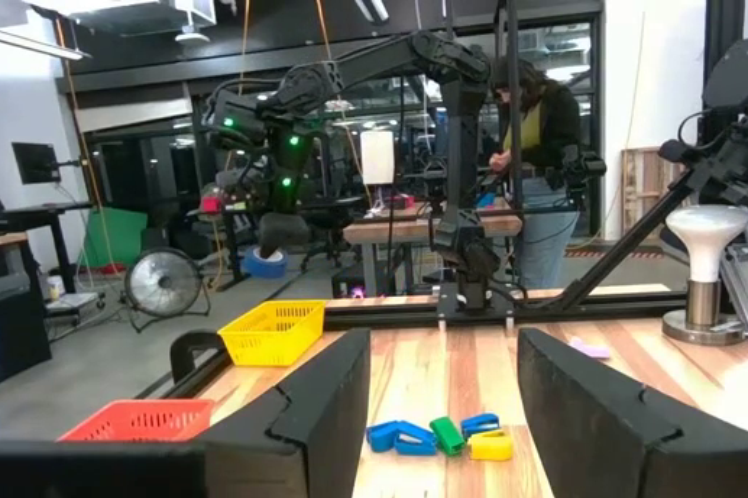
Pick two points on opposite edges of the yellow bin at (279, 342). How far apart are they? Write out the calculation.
True size ~ 15.5 cm
Edges: (219, 332), (321, 332)
Size in the image = 321 - 219 = 102 px
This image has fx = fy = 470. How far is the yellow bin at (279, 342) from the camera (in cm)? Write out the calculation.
Distance from the camera = focal length * true size / size in the image = 470 * 15.5 / 102 = 71.4 cm
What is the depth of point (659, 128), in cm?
441.8
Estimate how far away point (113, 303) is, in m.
4.230
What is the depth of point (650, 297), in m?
0.765
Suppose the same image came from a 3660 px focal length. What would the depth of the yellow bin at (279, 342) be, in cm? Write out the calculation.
Distance from the camera = focal length * true size / size in the image = 3660 * 15.5 / 102 = 556.2 cm
